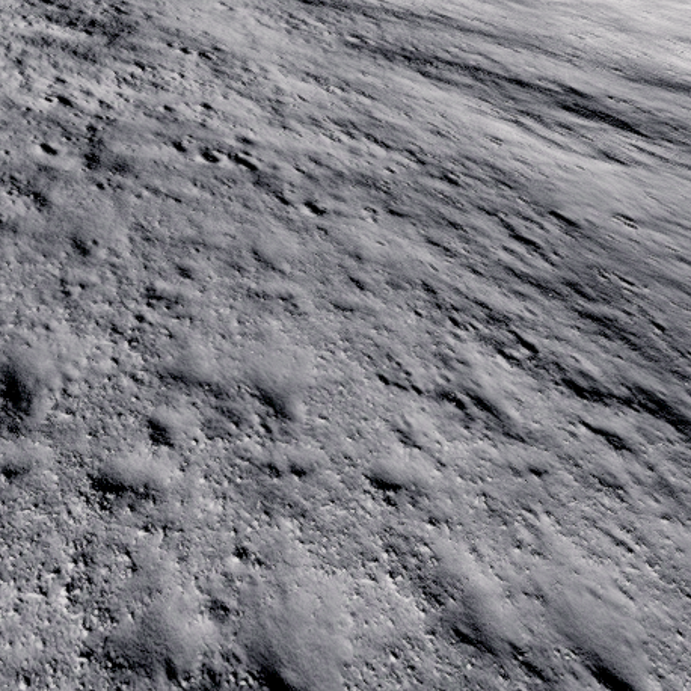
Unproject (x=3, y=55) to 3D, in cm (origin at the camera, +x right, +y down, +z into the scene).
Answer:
(-1342, -1140, 1672)

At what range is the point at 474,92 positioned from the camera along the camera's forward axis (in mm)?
25751

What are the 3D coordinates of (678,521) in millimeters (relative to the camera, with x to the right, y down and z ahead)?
(5433, 2818, 8865)

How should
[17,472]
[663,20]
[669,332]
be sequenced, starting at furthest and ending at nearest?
[663,20]
[669,332]
[17,472]

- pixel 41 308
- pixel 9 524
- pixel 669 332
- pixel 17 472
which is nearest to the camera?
pixel 9 524

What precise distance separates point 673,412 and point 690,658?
4.93m

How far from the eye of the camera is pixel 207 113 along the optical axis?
16641mm

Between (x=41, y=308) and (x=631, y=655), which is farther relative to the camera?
(x=41, y=308)

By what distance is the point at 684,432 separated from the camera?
34.2 feet

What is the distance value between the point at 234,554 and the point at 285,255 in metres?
7.00

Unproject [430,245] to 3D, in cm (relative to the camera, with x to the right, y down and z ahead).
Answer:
(232, -285, 1341)

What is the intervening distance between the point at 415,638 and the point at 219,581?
2.56m

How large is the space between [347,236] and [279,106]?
9360mm

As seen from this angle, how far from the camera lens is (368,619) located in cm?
661

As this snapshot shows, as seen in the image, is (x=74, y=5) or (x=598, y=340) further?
(x=74, y=5)

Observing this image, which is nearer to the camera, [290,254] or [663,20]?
[290,254]

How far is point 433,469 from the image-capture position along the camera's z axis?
8.39 m

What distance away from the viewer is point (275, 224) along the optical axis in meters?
12.5

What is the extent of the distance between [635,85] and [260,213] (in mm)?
36537

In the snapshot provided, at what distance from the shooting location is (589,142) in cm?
2315

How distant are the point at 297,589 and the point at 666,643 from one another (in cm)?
503

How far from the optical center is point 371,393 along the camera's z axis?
30.2 ft

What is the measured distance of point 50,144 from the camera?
12.9 m
